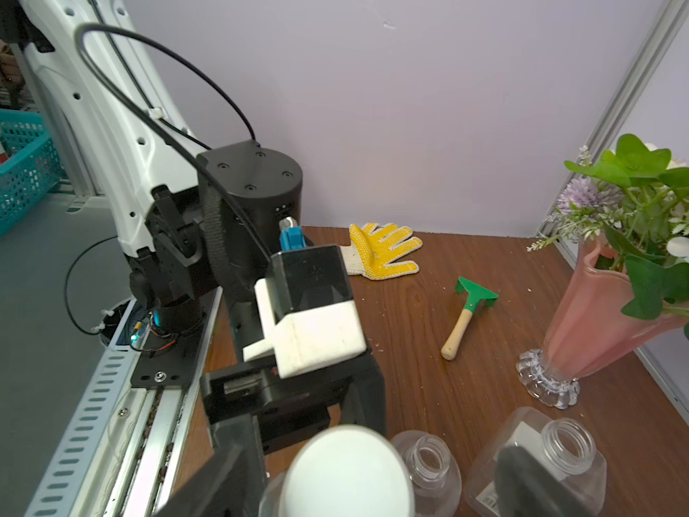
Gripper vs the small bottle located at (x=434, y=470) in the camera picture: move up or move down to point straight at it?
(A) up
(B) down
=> (B)
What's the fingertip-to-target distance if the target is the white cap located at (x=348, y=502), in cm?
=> 0.9 centimetres.
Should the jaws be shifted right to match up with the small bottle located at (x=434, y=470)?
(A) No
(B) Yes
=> (B)
